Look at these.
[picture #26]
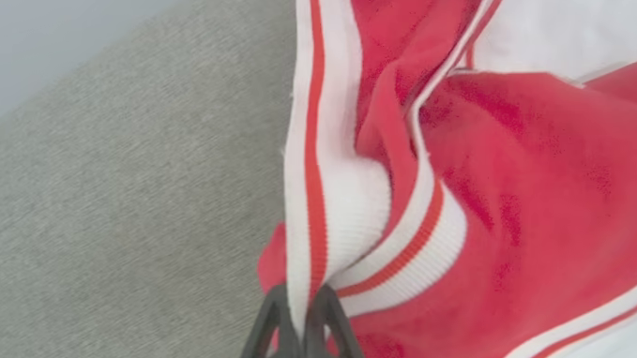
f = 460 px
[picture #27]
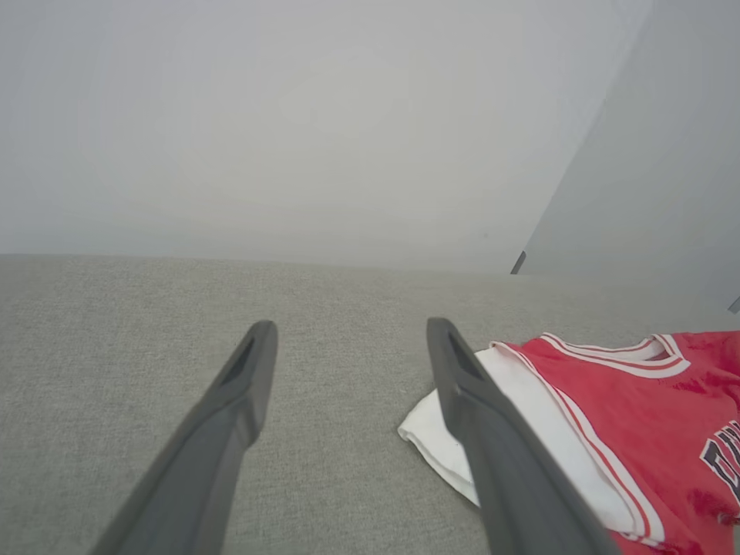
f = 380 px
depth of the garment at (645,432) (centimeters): 25.8
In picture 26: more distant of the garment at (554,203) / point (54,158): point (54,158)
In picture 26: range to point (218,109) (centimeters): 25.9
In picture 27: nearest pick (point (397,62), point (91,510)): point (91,510)
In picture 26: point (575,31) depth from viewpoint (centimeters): 21.6
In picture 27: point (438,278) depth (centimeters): 41.1
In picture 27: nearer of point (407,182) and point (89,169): point (89,169)
